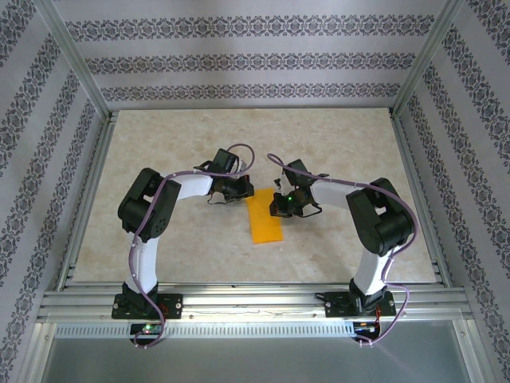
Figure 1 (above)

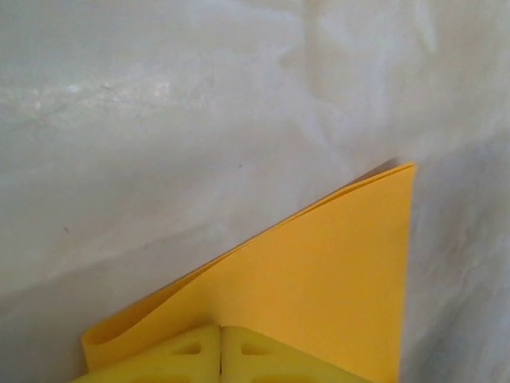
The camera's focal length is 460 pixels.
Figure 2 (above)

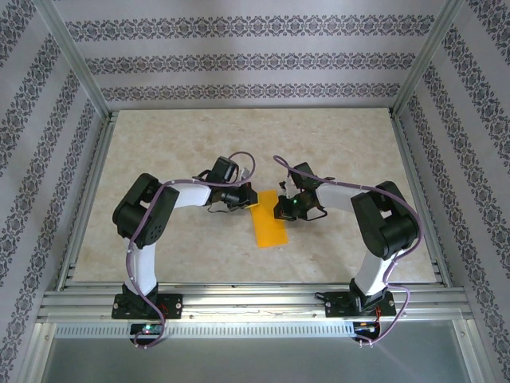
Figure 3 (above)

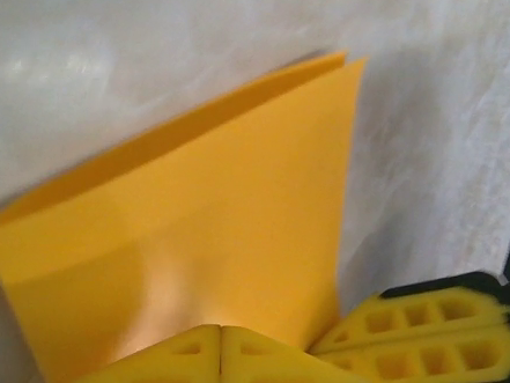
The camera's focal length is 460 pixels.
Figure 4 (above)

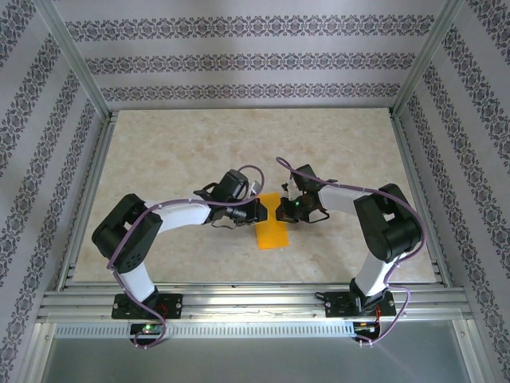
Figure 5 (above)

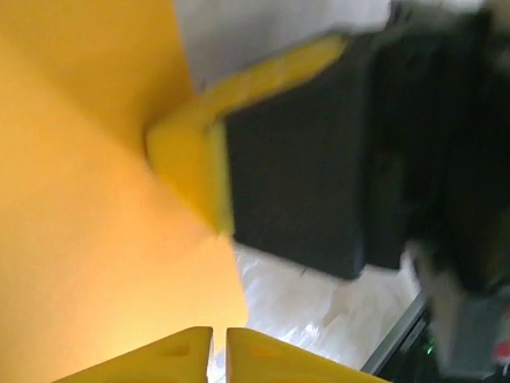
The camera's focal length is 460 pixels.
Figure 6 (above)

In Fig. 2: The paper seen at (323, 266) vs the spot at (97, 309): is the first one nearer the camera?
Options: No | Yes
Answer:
No
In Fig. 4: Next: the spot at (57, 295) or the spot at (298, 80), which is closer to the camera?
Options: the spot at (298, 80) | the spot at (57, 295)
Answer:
the spot at (57, 295)
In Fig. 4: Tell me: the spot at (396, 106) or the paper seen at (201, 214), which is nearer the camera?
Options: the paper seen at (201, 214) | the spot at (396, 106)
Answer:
the paper seen at (201, 214)
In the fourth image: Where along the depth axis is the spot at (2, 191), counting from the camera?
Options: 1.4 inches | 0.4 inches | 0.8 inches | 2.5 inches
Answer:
2.5 inches
